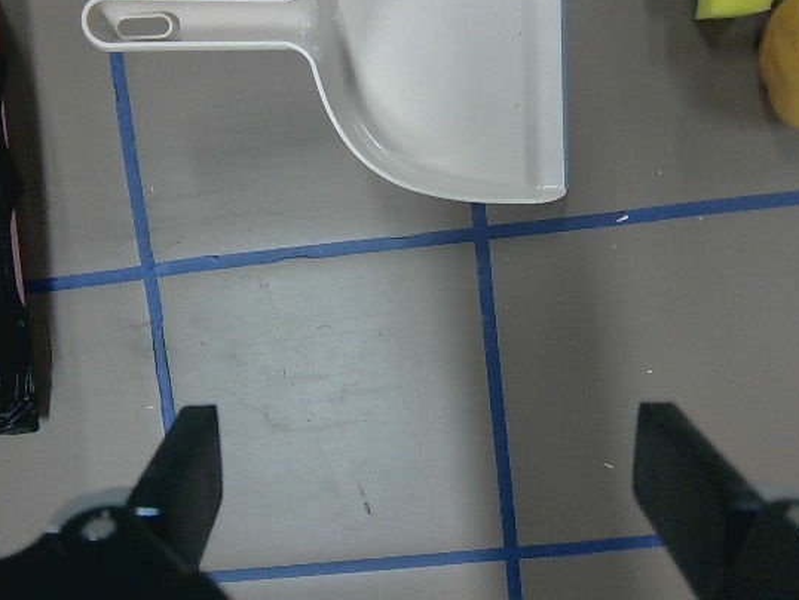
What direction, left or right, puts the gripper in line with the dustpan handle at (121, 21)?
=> left
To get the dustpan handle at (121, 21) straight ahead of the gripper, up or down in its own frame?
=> Up.
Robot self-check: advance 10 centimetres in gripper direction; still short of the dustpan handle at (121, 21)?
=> Yes.
